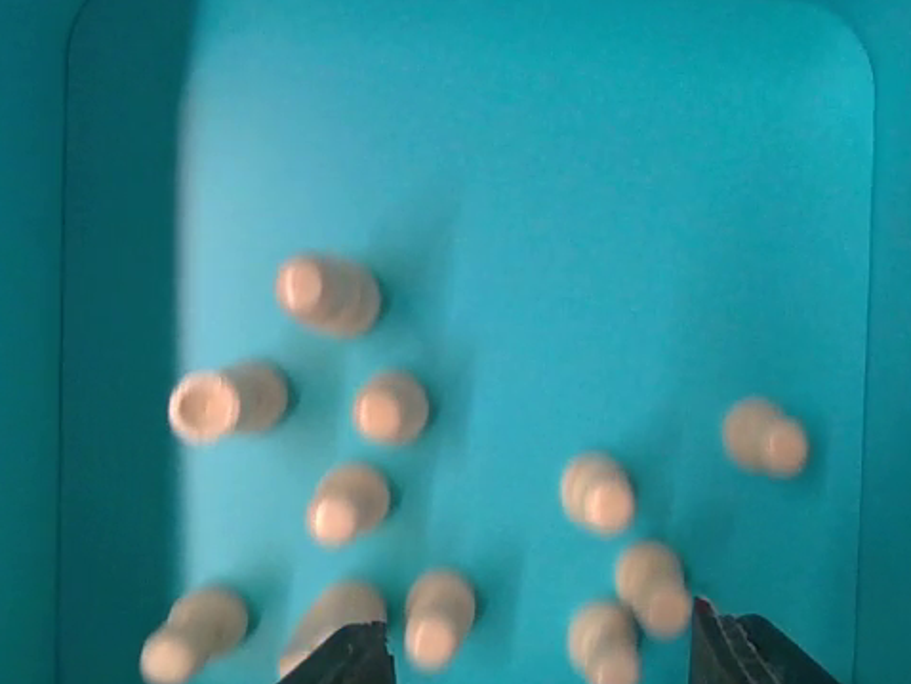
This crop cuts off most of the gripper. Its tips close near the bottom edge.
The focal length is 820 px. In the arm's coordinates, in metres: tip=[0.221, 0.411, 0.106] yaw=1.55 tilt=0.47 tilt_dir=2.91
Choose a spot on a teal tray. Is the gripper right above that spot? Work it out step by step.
Teal tray: pixel (637, 126)
Where the gripper would land: (523, 530)
Offset right in the picture: about 0.027 m
Offset up in the picture: about 0.093 m
Picture right, in the arm's axes = (cos(yaw), sin(yaw)) = (cos(1.55), sin(1.55)) = (0.021, 1.000)
Picture up, in the arm's axes = (-sin(yaw), cos(yaw)) = (-1.000, 0.021)
Move = offset right * picture right + offset up * picture up = 0.027 * (0.021, 1.000) + 0.093 * (-1.000, 0.021) = (-0.092, 0.029) m
New position = tip + move = (0.221, 0.411) + (-0.092, 0.029) = (0.129, 0.440) m
Length of the move = sqrt((-0.092)^2 + 0.029^2) = 0.096 m
Lined up (within 0.02 m)? 0.096 >= 0.02, so no
